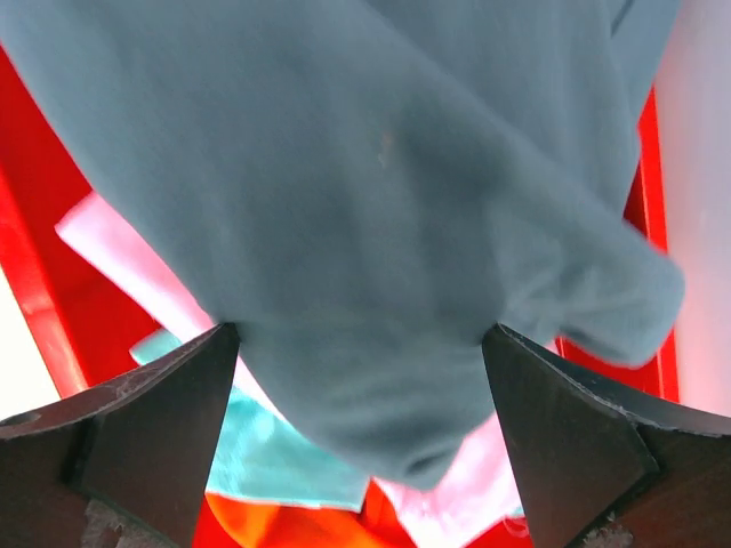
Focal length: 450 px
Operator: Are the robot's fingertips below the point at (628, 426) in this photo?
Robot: No.
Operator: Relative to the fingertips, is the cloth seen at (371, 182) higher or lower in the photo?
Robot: Higher.
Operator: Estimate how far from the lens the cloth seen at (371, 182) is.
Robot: 5.4 inches.
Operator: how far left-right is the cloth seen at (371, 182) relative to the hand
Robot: Right: 0.2 inches.
